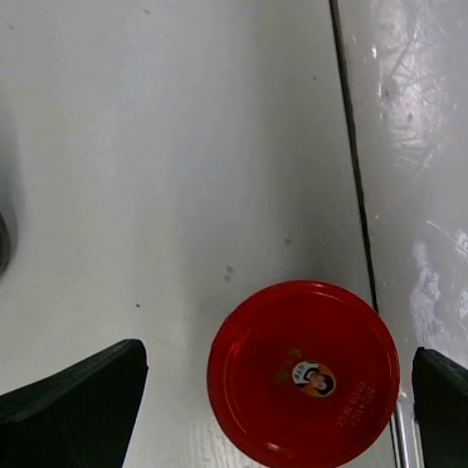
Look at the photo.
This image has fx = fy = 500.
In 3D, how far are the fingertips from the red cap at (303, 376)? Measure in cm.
about 1.9 cm

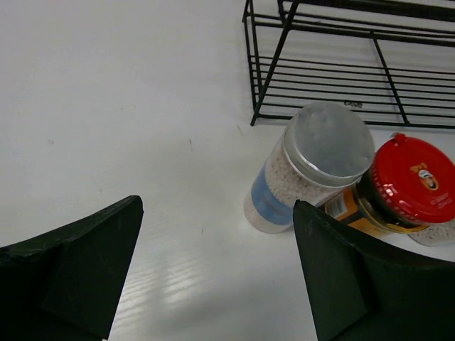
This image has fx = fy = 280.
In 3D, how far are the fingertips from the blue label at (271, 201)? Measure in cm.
about 9.2 cm

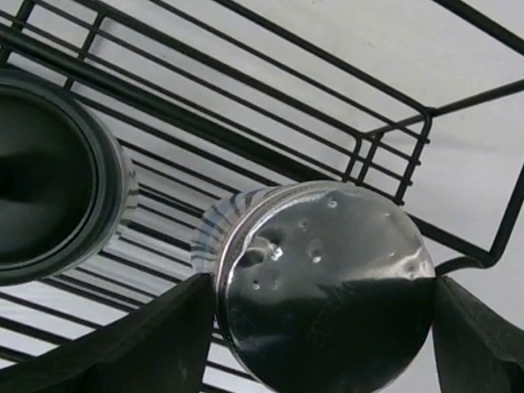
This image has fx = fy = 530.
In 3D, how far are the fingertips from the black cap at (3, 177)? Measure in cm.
about 8.8 cm

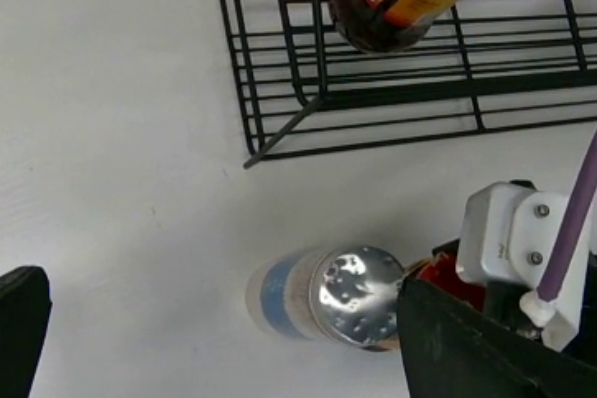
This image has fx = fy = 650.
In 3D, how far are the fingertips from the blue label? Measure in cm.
about 27.2 cm

